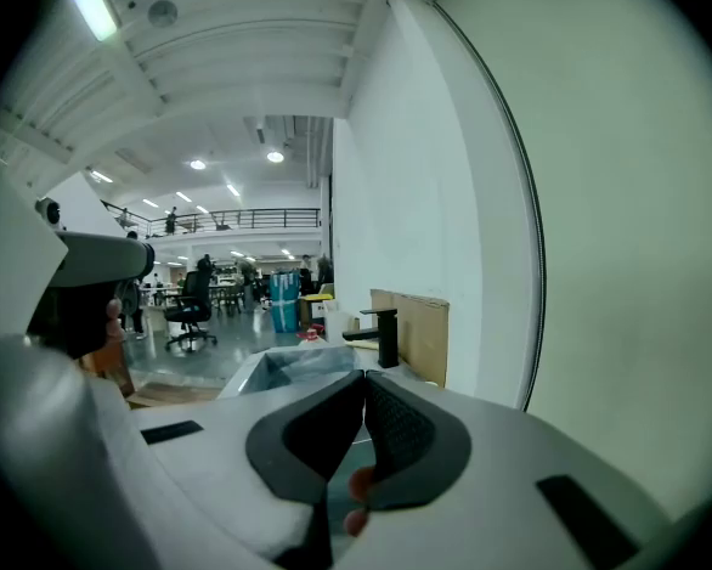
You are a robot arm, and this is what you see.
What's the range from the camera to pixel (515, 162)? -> approx. 12.1 inches
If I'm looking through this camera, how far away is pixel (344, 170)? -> approx. 69.2 inches
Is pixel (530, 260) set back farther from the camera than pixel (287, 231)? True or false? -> false
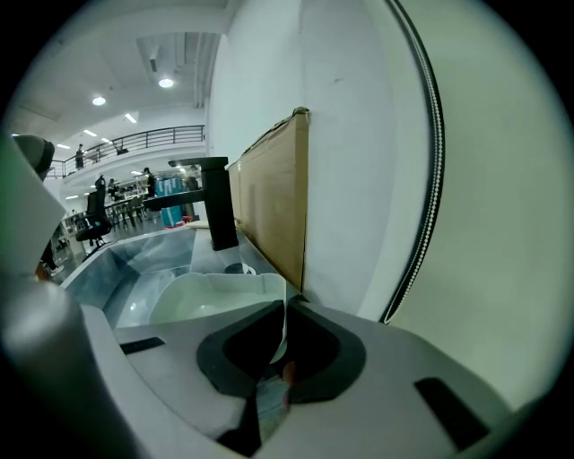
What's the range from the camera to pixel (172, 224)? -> approx. 77.4 inches
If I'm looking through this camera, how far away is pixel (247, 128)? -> approx. 12.2 inches
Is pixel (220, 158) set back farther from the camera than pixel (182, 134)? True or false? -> false
